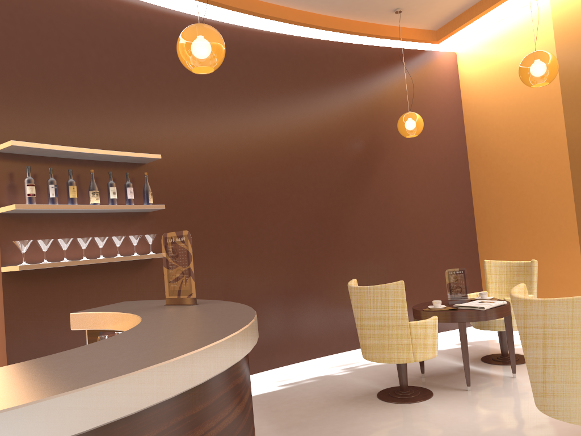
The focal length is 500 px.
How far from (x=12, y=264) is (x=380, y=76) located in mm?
4689

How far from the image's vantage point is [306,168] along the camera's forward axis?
18.9 ft

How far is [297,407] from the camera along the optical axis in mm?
4272

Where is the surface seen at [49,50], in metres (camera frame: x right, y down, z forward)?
(-1.94, -1.35, 4.04)

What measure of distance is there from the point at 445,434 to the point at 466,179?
411 centimetres

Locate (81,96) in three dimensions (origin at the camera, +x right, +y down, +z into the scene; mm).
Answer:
(-1749, -1016, 4220)

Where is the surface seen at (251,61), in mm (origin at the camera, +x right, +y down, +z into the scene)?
(-431, -1716, 5504)

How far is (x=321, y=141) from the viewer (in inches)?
232

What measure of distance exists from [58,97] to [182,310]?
8.08 ft

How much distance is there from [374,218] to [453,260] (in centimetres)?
130

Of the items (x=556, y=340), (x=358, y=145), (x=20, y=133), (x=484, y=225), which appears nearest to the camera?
(x=556, y=340)

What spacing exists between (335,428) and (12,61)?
367cm

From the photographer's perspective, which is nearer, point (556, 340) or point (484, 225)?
point (556, 340)

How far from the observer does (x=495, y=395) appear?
4119 mm

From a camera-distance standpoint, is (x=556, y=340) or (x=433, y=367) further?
(x=433, y=367)

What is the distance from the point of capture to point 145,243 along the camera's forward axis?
14.8 feet

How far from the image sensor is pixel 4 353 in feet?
11.7

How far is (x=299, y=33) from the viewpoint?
19.7 ft

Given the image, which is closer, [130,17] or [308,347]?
[130,17]

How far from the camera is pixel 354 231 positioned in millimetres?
6005

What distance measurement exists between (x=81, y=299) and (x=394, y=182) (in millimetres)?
3914

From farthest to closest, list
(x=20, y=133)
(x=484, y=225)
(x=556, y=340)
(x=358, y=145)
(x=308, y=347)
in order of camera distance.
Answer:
(x=484, y=225)
(x=358, y=145)
(x=308, y=347)
(x=20, y=133)
(x=556, y=340)

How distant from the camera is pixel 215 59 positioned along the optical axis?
9.98ft
